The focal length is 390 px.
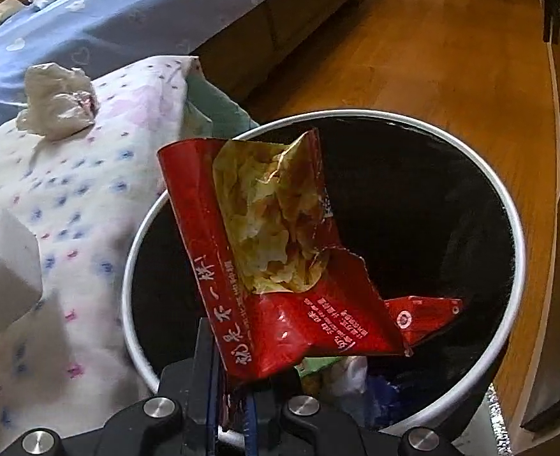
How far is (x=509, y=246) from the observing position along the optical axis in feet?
0.518

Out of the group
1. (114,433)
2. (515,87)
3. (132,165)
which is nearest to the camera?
(114,433)

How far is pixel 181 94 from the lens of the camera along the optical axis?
0.331 metres

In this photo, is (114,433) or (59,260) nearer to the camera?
(114,433)

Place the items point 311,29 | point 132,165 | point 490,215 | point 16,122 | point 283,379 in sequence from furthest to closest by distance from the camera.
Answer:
point 311,29 → point 16,122 → point 132,165 → point 490,215 → point 283,379

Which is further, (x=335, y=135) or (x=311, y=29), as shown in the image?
(x=311, y=29)

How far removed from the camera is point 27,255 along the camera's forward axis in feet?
0.414

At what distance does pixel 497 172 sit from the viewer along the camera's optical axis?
2.559 ft

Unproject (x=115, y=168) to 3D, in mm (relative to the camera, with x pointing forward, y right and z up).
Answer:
(233, -104, 38)

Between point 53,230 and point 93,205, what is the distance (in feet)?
0.098

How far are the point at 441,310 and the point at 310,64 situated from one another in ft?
3.876

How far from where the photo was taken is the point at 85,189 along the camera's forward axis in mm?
222

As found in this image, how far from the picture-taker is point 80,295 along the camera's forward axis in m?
0.169

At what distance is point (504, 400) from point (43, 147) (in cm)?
66.8

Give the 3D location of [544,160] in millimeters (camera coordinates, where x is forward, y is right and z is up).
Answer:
(766, 628, 154)

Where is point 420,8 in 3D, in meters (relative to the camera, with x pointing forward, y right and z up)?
(1.421, 0.629, 0.918)

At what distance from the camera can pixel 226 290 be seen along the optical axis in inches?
3.44

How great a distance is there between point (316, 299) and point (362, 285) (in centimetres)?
1.5

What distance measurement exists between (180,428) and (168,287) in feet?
0.493

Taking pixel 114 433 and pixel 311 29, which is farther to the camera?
pixel 311 29

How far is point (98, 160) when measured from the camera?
24.2 centimetres

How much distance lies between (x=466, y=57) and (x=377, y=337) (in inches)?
51.49

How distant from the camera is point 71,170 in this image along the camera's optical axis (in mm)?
244
